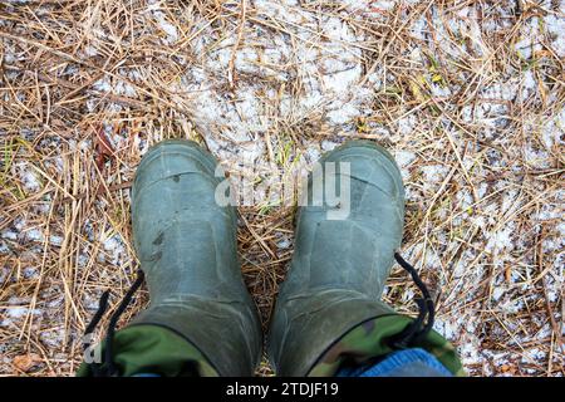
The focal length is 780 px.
1. Please tell me whether the green rubber boot seen at <193, 259> or the blue jeans is farther from the camera.
green rubber boot
2. Roughly how far is the spot at pixel <487, 145> from the blue jeans seen at <401, 366> in the actual scene in cm?
37.6
3. Which one is farther, camera-wise: the black cord on boot seen at <111, 325> or the pair of boots?
pair of boots
